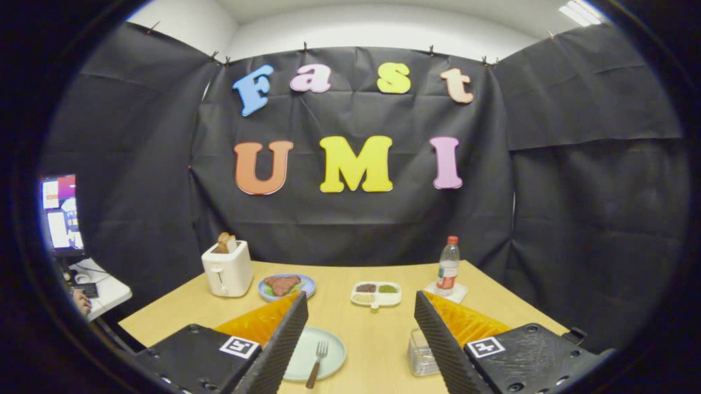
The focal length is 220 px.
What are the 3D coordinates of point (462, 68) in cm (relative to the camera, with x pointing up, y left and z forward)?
(90.4, -65.6, 97.7)

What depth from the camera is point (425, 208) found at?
1029 mm

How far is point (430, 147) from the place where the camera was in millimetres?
1022

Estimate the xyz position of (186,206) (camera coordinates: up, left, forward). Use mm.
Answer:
(-53, 857, 897)

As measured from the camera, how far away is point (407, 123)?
1.024 m

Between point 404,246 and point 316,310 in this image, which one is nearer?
point 316,310

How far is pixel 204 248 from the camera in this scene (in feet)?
3.189

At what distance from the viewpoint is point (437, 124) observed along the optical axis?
1013 millimetres

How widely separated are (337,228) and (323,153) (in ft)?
1.379

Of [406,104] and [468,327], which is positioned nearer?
[468,327]

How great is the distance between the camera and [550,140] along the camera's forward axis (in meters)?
0.648

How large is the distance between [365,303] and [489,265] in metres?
0.836

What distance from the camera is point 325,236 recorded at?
1.045 metres

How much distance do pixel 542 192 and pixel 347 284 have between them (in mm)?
998

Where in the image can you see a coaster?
(445, 292)

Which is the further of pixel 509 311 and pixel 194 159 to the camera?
pixel 194 159

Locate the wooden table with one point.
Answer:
(376, 383)

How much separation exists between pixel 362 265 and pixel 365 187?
0.446 m

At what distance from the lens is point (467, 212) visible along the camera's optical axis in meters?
1.027
